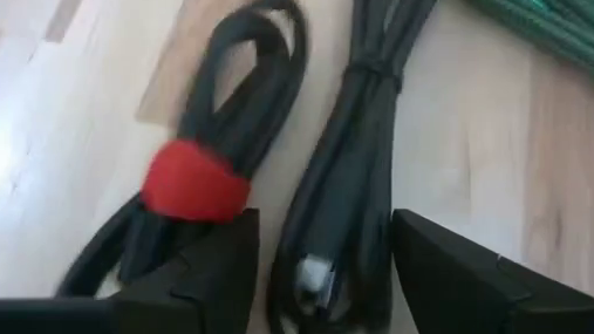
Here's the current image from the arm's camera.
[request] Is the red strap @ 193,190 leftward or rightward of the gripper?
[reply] left
